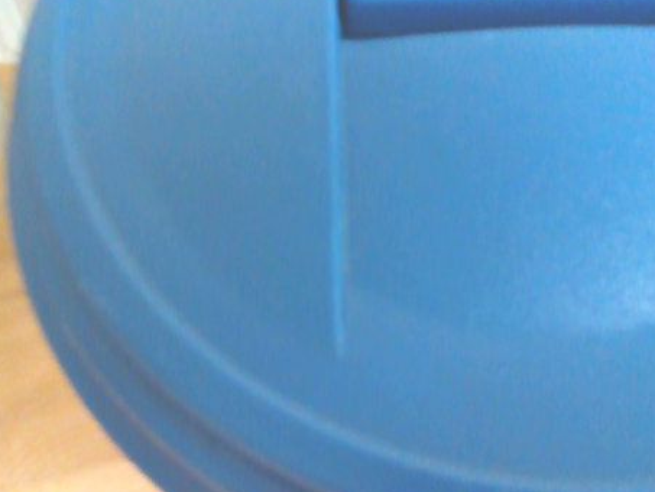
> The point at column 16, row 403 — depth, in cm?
About 31cm.
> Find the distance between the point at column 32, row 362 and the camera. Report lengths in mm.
About 319mm.
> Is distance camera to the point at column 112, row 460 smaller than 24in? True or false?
True.
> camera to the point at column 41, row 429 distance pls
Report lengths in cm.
About 31cm.
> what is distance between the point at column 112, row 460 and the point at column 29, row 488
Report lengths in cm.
About 3cm.
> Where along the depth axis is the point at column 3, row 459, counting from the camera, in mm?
About 304mm.
